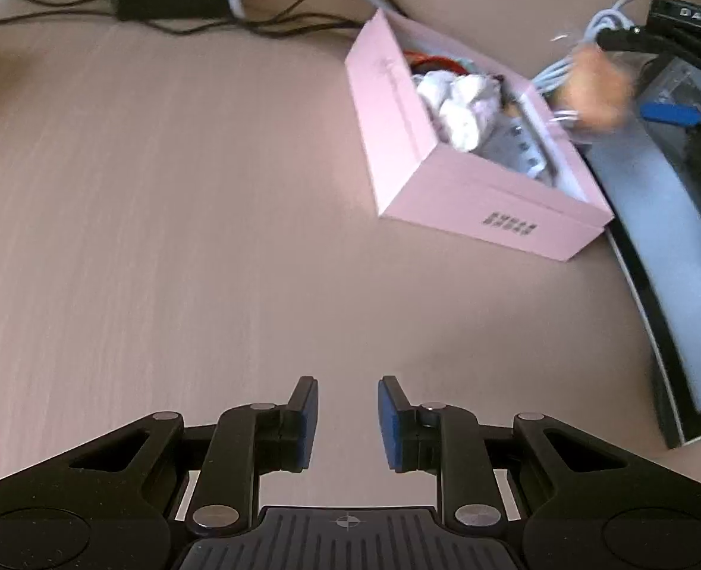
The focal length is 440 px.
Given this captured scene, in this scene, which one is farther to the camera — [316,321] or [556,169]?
[556,169]

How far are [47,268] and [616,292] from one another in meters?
0.475

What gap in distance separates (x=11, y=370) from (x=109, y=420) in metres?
0.050

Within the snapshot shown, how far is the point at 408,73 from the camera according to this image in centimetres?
28.0

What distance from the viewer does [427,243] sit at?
302 mm

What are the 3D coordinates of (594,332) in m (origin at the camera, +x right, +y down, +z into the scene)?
(0.210, 0.041, 0.343)

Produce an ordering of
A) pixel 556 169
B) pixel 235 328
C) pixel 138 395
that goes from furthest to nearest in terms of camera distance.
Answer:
pixel 556 169 > pixel 235 328 > pixel 138 395

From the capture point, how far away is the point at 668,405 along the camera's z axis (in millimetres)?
320

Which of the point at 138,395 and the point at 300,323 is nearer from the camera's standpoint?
the point at 138,395

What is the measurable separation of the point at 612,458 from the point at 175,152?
10.29 inches

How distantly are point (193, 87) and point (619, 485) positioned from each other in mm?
328

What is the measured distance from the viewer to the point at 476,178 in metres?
0.276

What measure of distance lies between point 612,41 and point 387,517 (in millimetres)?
293

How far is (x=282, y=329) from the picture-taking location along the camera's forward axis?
21.8 cm

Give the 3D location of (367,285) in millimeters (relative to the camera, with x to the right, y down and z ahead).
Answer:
(10, 0, 257)

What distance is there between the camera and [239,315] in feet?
0.696

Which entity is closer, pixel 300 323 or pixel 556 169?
pixel 300 323

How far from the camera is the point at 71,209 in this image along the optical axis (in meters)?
0.196

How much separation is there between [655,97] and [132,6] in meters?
0.531

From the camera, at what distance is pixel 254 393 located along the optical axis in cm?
19.4

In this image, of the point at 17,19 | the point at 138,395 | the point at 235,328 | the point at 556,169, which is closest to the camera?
the point at 138,395

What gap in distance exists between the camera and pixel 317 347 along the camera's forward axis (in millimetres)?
222

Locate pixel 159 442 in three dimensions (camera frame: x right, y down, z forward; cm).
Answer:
(-3.8, 3.1, 7.8)
